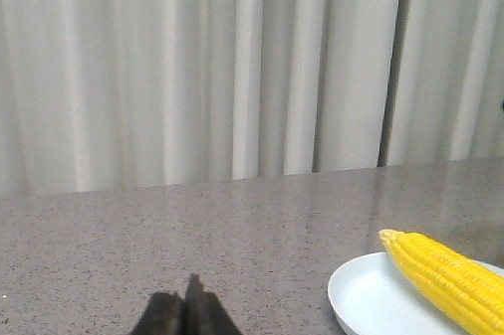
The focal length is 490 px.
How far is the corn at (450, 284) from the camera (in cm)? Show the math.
Real span ≈ 4.8 cm
Endpoints: (434, 304), (471, 259)
Apparent span = √((471 - 434)² + (304 - 259)²) = 58 px
Distance from the camera = focal length × real span / apparent span = 490 × 4.8 / 58 = 40.6 cm
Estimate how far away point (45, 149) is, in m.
0.712
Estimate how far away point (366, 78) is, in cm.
75.6
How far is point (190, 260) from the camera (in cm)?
51.9
